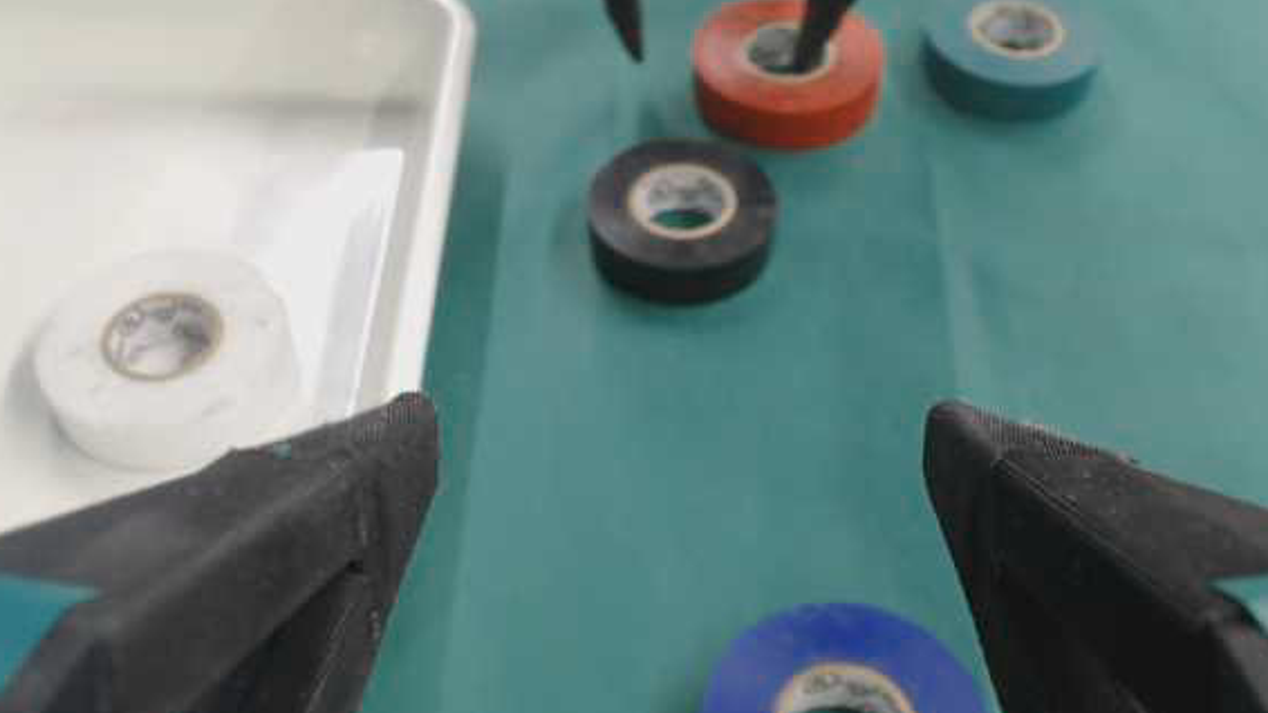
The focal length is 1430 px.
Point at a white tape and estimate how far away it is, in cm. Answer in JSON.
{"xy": [164, 364], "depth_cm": 44.8}
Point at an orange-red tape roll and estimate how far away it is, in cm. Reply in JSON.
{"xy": [812, 108], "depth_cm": 53.2}
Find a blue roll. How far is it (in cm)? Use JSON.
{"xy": [807, 658], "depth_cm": 38.5}
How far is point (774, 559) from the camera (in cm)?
42.5
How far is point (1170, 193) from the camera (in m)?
0.533
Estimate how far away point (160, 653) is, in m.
0.094
